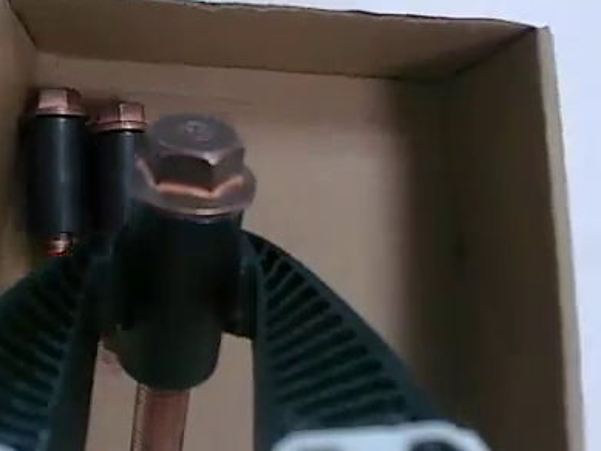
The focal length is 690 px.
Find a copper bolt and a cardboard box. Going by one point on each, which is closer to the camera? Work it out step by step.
Copper bolt: at (161, 410), depth ≈ 13.7 cm
Cardboard box: at (402, 136), depth ≈ 22.9 cm
Compare the depths: 13.7 < 22.9
Closer to the camera: copper bolt
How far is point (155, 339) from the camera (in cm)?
12.6
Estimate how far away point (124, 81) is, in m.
0.227
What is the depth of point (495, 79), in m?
0.205
